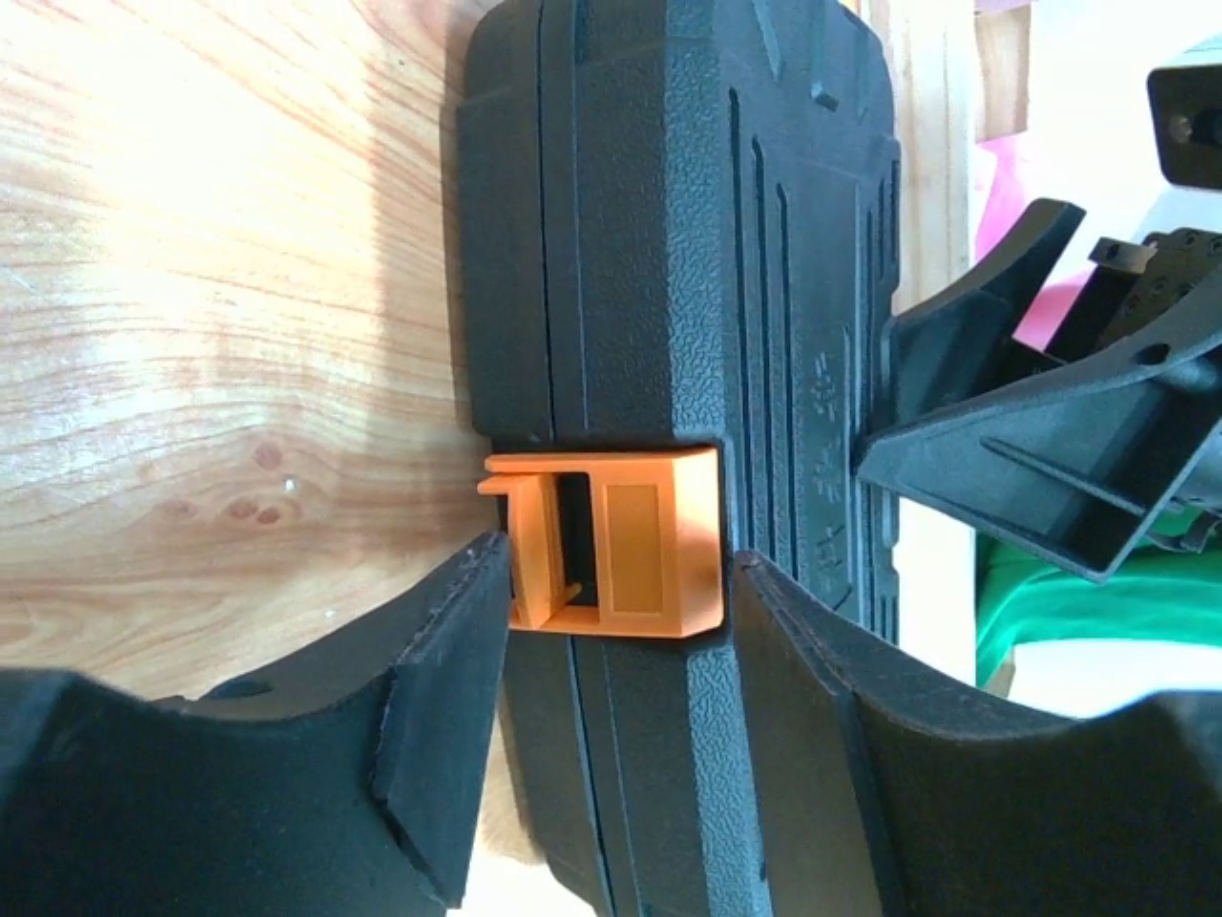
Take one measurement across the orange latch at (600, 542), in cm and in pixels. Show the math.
Physical size ≈ 3.8 cm
Endpoints: (598, 453), (604, 635)
Size in the image = √((604 − 598)² + (635 − 453)²) = 182 px
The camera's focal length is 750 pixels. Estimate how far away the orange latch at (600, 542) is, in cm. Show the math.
Distance from the camera = focal length × physical size / size in the image = 750 × 3.8 / 182 = 15.7 cm
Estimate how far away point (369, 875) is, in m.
0.073
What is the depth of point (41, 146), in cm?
10.8
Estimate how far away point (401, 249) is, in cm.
16.2
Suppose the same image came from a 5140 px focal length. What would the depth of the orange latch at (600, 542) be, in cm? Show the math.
Distance from the camera = focal length × physical size / size in the image = 5140 × 3.8 / 182 = 107.3 cm
